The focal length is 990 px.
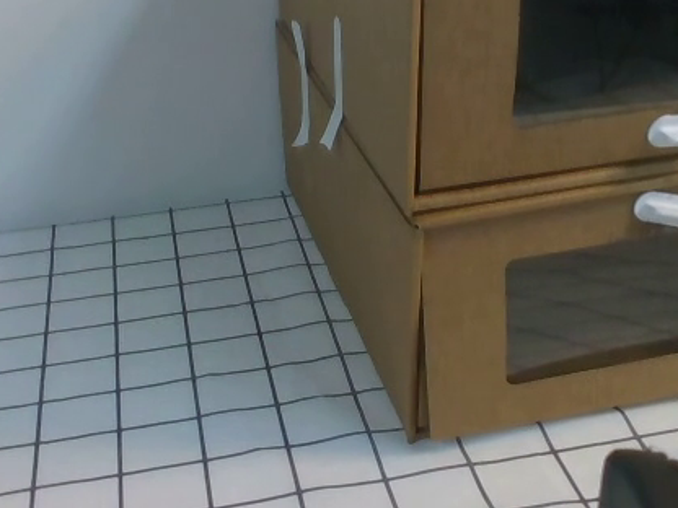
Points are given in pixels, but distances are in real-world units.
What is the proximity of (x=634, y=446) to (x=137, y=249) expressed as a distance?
0.392 m

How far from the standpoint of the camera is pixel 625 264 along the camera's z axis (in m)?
0.522

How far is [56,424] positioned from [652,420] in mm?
340

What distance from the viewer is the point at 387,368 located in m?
0.575

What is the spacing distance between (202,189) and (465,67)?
39.4 centimetres

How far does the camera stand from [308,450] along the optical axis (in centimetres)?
54.3

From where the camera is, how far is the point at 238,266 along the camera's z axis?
28.32 inches

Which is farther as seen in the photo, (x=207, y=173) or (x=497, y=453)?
(x=207, y=173)

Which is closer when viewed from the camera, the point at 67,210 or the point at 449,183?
the point at 449,183

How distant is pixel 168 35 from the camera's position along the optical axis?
0.751 metres

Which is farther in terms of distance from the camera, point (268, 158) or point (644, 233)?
point (268, 158)

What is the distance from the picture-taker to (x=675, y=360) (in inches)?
21.74

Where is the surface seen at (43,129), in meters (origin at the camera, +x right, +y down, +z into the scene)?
(-0.226, -0.095, 0.762)

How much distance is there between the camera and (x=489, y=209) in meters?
0.482

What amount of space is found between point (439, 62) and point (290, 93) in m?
0.311

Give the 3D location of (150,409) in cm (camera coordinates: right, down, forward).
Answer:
(-11.2, 9.2, 58.1)

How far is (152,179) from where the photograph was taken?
799 mm

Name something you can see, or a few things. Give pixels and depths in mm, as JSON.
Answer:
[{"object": "pale wall", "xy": [28, 59], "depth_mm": 736}]
